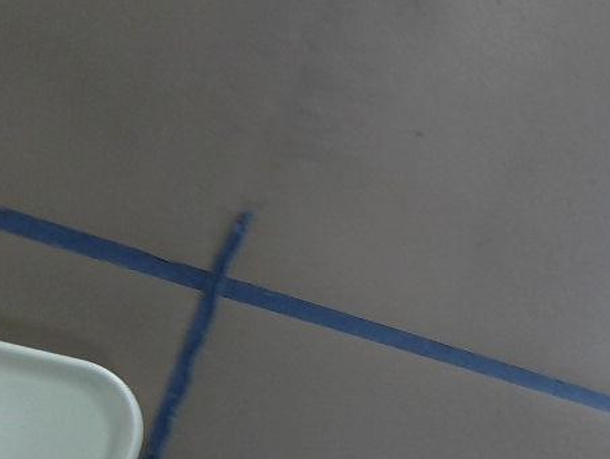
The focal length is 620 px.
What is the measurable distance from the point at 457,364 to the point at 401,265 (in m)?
0.066

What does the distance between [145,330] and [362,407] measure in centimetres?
11.9

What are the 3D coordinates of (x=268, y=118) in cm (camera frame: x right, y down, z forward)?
(-1.8, -5.5, 31.6)

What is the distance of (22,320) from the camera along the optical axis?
280mm

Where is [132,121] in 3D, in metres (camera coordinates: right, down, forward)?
(-0.080, -0.050, 0.297)

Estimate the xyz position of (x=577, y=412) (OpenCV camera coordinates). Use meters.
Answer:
(0.165, 0.111, 0.365)

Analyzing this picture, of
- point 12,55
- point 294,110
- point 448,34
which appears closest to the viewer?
point 12,55

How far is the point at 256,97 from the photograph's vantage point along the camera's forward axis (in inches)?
12.39

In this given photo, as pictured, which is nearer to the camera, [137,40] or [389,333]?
[137,40]

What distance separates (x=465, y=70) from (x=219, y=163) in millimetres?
150

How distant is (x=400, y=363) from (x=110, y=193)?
17.0cm

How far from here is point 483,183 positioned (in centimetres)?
35.1

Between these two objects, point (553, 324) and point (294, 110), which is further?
point (553, 324)

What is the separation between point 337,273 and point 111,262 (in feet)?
0.360

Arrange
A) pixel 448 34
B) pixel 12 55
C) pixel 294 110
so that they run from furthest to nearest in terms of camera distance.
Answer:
pixel 448 34, pixel 294 110, pixel 12 55

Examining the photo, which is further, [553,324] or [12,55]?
[553,324]

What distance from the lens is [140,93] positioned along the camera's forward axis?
29.9cm

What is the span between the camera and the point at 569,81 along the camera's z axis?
0.371 metres

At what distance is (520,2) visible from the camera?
362mm

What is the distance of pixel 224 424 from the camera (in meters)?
0.303

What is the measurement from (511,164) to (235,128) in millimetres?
160

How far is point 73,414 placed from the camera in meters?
0.281

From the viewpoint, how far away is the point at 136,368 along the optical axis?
29.2 centimetres
